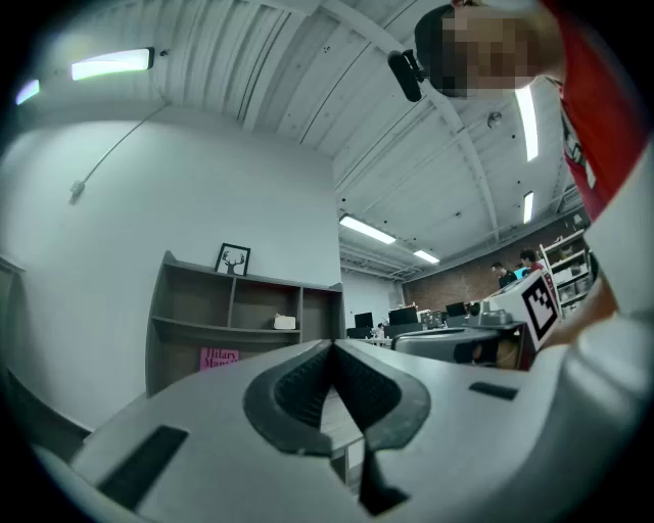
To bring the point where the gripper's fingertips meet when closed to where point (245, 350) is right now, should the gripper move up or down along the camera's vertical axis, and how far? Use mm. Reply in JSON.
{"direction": "down", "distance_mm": 356}

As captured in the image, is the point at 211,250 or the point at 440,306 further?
the point at 440,306

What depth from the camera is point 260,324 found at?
2.239 ft

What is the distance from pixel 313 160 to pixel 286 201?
75.3 cm

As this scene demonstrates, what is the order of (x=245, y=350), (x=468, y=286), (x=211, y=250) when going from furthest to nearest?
(x=468, y=286)
(x=211, y=250)
(x=245, y=350)

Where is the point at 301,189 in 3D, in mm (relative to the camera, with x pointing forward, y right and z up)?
(1190, -224, 601)

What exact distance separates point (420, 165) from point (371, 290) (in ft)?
11.267

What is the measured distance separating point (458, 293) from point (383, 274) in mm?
2195

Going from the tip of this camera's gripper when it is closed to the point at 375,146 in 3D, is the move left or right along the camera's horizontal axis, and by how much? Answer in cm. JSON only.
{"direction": "right", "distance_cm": 53.6}

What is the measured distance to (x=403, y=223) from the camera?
8.883 feet

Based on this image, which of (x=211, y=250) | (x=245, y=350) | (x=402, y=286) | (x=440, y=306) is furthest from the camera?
(x=402, y=286)

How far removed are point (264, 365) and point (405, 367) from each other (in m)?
0.072

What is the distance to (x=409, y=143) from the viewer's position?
1.420m

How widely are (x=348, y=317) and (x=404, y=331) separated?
1.594 m

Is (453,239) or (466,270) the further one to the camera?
(466,270)

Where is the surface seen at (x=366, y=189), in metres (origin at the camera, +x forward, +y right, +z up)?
(2.088, 0.542, 1.062)

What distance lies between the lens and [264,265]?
0.806 m

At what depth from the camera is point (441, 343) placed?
101mm

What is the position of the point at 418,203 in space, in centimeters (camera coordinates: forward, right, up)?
(224.6, 147.5, 96.6)

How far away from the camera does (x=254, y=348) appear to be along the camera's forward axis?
2.052 ft

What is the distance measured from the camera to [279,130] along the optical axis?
52.29 inches

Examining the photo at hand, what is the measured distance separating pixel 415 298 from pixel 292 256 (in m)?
4.762

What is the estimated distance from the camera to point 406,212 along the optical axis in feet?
8.078

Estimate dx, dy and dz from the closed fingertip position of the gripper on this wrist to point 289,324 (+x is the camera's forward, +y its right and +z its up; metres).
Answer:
(0.528, -0.181, -0.221)

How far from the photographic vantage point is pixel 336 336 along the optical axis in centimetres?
82.3

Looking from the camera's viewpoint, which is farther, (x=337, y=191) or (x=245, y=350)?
(x=337, y=191)

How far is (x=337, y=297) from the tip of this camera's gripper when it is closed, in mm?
786
